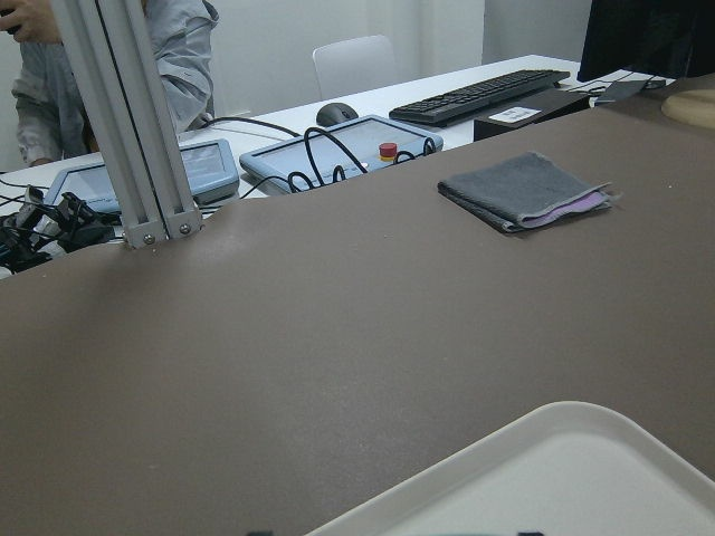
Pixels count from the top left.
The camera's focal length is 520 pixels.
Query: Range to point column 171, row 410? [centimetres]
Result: 30.9 centimetres.
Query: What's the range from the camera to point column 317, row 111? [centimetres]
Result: 118.0 centimetres.
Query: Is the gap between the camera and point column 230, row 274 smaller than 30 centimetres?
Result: No.
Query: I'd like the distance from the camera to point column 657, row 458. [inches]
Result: 9.8 inches.
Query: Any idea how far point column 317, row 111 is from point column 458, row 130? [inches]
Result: 14.1 inches.
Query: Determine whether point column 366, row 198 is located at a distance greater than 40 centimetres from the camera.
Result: Yes.
